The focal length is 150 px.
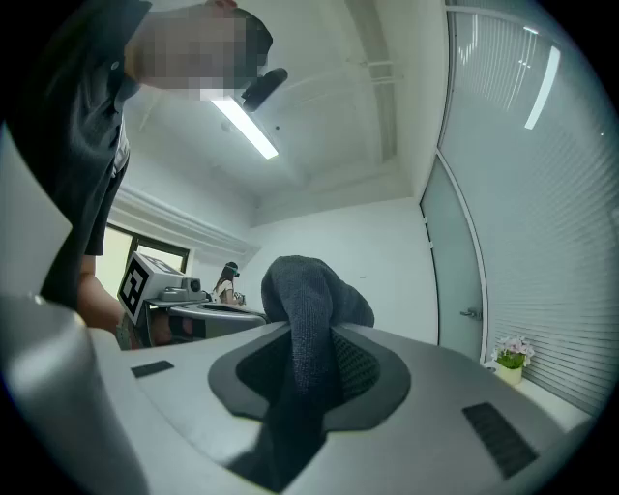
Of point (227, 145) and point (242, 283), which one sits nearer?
point (227, 145)

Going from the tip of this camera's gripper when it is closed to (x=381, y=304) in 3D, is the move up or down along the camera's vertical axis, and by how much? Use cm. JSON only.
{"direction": "down", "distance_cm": 62.6}

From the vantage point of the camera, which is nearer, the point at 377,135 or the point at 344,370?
the point at 344,370

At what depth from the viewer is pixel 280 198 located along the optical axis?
296.8 centimetres

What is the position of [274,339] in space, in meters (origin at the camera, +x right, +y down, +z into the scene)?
(-0.022, 0.055, 0.078)

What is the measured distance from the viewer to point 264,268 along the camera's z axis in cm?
258.2

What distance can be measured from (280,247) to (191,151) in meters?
2.443

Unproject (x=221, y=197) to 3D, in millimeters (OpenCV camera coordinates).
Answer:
(-1733, -983, 2515)

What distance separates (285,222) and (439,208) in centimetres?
231.4

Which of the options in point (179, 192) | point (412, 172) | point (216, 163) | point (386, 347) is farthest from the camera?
point (216, 163)

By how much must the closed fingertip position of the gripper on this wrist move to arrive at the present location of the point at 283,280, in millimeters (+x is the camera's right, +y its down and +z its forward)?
(-14, -27, 5)

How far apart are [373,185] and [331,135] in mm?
1026

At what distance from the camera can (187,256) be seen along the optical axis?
82.12 inches

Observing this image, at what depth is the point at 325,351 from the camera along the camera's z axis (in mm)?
88

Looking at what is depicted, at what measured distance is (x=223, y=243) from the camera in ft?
8.131

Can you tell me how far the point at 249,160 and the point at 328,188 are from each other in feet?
4.972

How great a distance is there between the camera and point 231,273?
6.824 feet

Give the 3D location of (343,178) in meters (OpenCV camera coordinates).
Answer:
(0.581, -1.223, 2.388)

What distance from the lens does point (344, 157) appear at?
7.573 feet

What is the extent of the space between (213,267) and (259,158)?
216.0 cm

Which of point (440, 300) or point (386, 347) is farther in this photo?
point (440, 300)

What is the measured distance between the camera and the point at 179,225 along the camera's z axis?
5.834 feet

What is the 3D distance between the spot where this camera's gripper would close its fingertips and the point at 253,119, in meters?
1.859

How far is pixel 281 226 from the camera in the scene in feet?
8.810

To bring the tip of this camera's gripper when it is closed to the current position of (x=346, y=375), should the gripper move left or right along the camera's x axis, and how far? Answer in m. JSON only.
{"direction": "right", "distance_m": 0.031}

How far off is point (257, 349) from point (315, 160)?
9.329ft

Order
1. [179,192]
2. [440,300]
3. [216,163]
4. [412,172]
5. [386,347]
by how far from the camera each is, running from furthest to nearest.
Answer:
[216,163] → [179,192] → [412,172] → [440,300] → [386,347]
